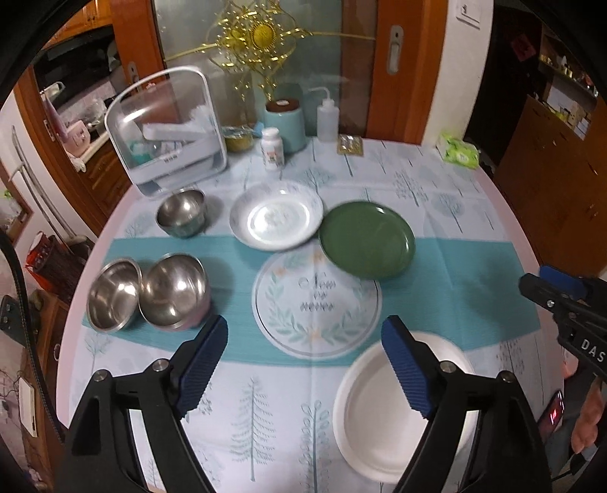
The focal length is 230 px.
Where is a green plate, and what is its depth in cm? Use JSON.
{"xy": [366, 237], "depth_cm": 41.5}
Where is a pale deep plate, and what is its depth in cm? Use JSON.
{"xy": [277, 216], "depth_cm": 45.2}
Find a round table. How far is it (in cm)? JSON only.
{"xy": [436, 182], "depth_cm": 51.9}
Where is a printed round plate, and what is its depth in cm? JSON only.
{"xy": [317, 300], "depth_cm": 35.7}
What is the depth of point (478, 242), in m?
0.41
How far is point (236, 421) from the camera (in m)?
0.26
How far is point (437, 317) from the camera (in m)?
0.33
